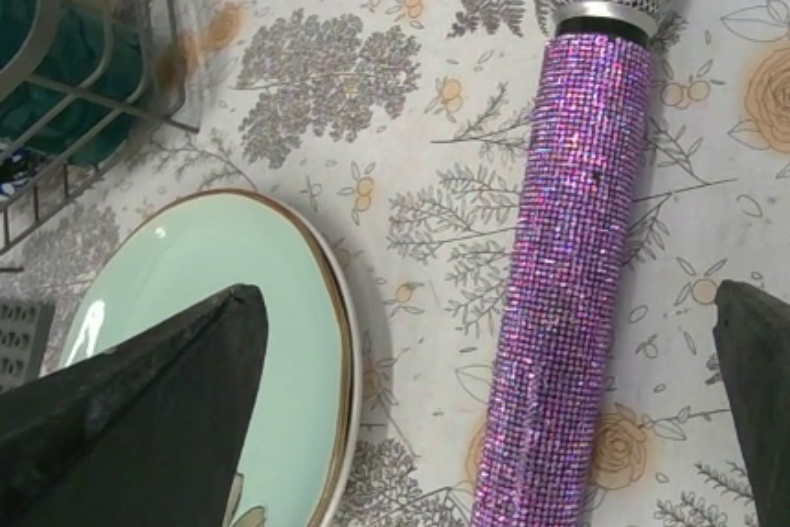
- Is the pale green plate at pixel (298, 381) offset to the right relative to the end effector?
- no
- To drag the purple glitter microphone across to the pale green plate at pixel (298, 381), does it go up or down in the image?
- down
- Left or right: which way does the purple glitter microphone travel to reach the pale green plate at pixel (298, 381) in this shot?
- left
